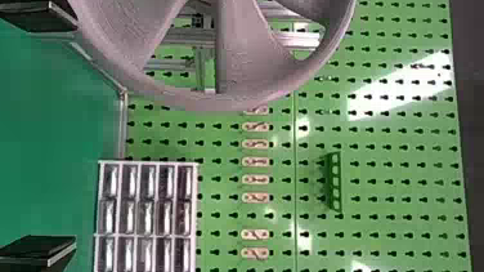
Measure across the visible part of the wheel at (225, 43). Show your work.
Physical size ≈ 22.6 cm
Opposite edges: (80, 43), (339, 43)
Apparent size = 339 - 80 = 259 px
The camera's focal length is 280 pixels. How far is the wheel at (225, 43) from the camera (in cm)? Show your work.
Depth = focal length · physical size / apparent size = 280 · 22.6 / 259 = 24.4 cm
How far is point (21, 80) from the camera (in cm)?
36.4
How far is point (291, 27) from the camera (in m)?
0.83
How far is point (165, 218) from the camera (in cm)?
59.5
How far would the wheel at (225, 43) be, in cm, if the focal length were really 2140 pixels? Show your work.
Depth = focal length · physical size / apparent size = 2140 · 22.6 / 259 = 186.7 cm
